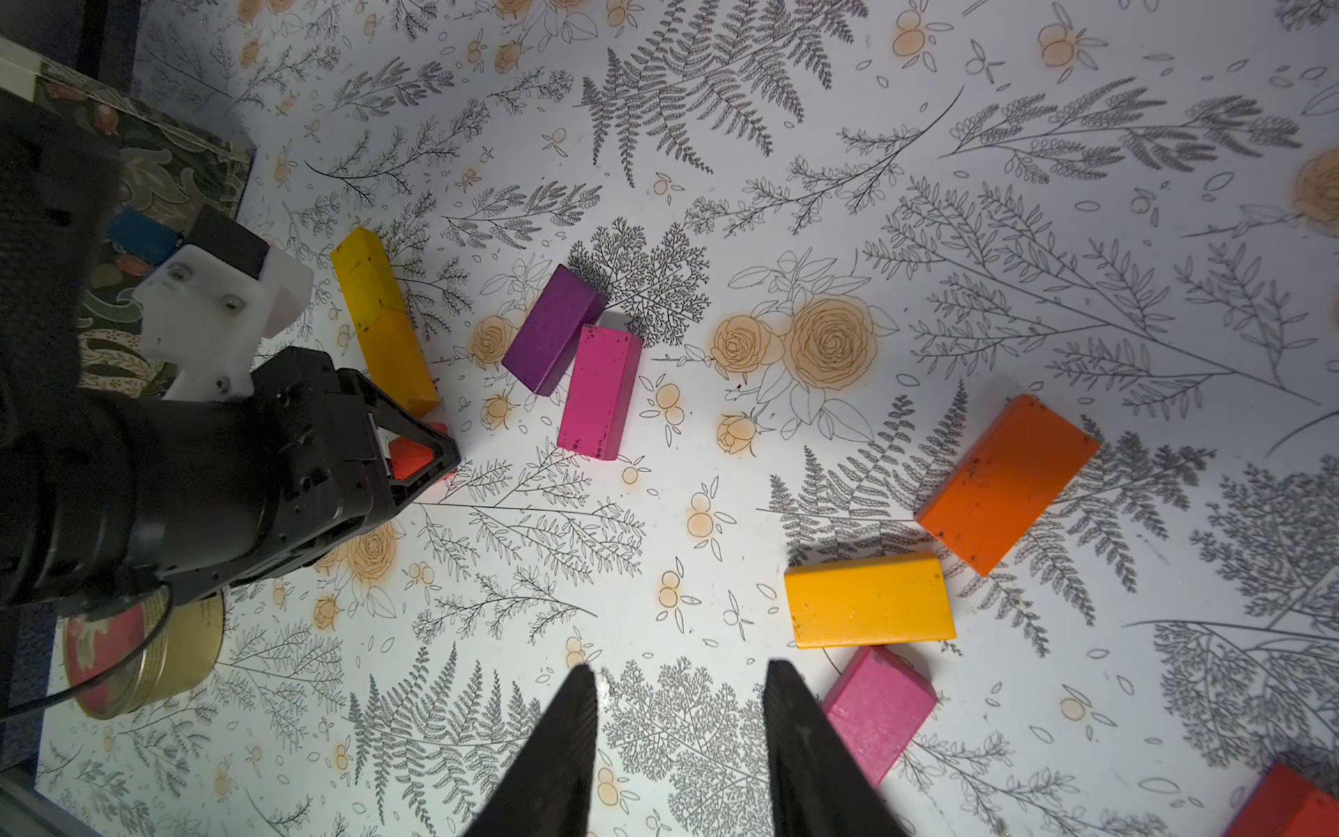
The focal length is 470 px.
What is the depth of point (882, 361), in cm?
20.5
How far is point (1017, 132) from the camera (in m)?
0.195
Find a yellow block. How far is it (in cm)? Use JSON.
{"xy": [876, 600], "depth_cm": 18.6}
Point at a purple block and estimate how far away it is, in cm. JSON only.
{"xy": [569, 303], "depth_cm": 24.2}
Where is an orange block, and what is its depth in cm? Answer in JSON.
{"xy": [1029, 455], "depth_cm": 17.3}
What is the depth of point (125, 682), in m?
0.297
